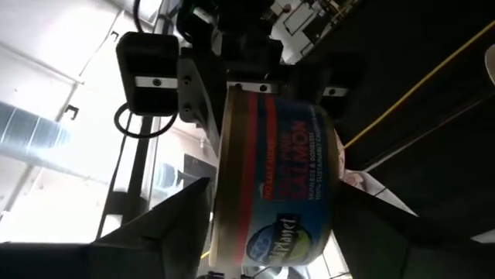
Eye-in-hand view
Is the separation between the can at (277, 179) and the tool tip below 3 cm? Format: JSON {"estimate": true}
